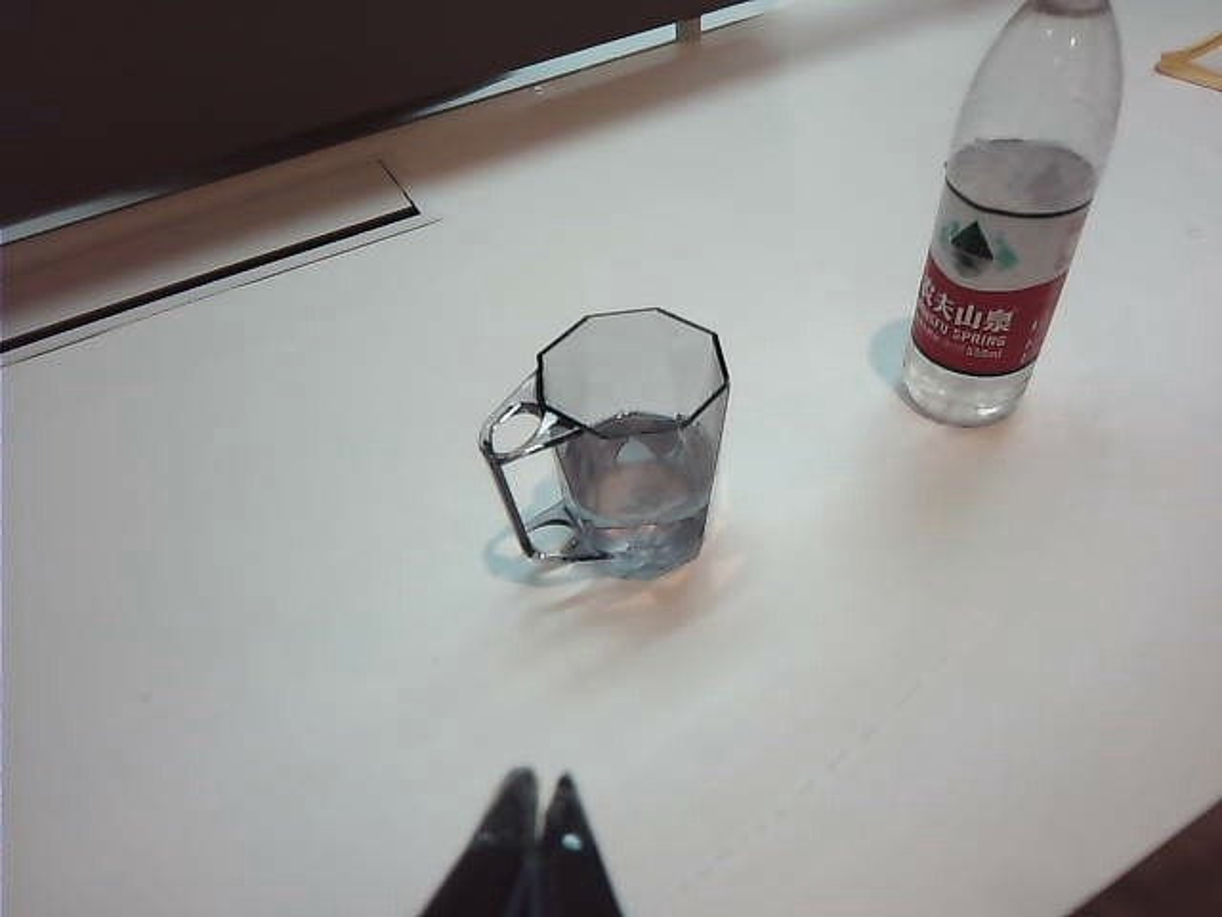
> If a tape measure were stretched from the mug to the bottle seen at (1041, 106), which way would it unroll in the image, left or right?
right
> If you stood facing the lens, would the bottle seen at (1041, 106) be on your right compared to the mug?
no
